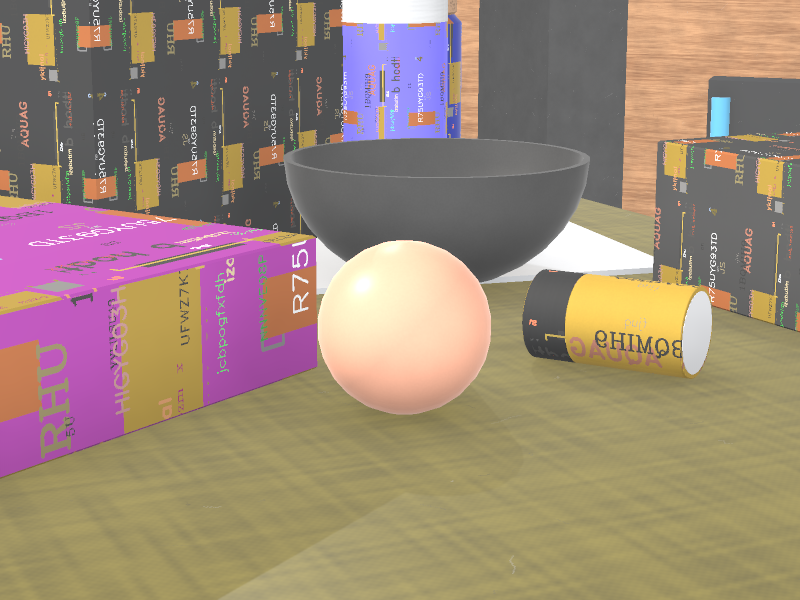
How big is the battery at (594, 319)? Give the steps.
True span ≈ 6.8 cm
Endpoints: (523, 311), (711, 334)
Span in pixels = √((711 − 523)² + (334 − 311)²) = 189 px
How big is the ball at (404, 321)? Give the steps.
True span ≈ 5.6 cm
Endpoints: (404, 240), (404, 414)
Span in pixels = 414 − 240 = 174 px
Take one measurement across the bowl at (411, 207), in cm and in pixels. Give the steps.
True span ≈ 12.2 cm
Endpoints: (294, 202), (572, 214)
Span in pixels = √((572 − 294)² + (214 − 202)²) = 278 px
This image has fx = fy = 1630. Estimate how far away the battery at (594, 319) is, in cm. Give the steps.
Distance = focal length × true span / span in pixels = 1630 × 6.8 / 189 = 58.6 cm
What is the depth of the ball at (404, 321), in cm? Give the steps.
Distance = focal length × true span / span in pixels = 1630 × 5.6 / 174 = 52.5 cm
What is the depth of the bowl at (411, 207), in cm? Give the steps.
Distance = focal length × true span / span in pixels = 1630 × 12.2 / 278 = 71.5 cm
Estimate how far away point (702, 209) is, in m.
0.689
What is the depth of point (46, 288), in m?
0.492
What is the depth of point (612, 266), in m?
0.762
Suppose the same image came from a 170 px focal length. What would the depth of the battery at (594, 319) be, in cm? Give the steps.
Distance = focal length × true span / span in pixels = 170 × 6.8 / 189 = 6.1 cm
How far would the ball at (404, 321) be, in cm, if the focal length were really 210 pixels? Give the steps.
Distance = focal length × true span / span in pixels = 210 × 5.6 / 174 = 6.8 cm
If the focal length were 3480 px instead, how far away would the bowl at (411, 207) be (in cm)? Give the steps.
Distance = focal length × true span / span in pixels = 3480 × 12.2 / 278 = 152.7 cm
